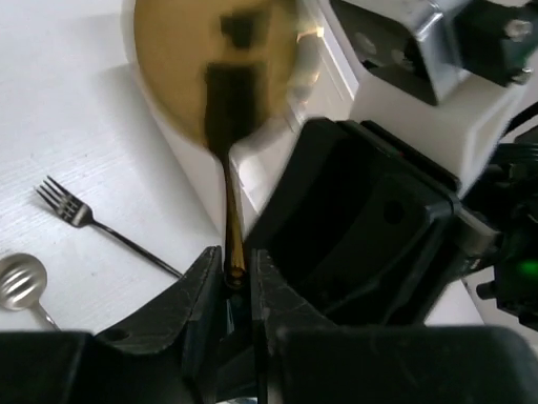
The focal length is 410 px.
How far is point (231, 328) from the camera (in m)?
0.157
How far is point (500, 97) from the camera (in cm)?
13.2
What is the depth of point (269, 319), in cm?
8.2
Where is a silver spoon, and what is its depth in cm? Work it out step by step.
Position in the image: (16, 282)
Edge pixels: (20, 310), (40, 262)
Size in pixels = √((40 − 20)² + (310 − 262)²) = 52 px
Physical size ≈ 4.4 cm
Depth = focal length × physical size / size in pixels = 410 × 4.4 / 52 = 34.7 cm
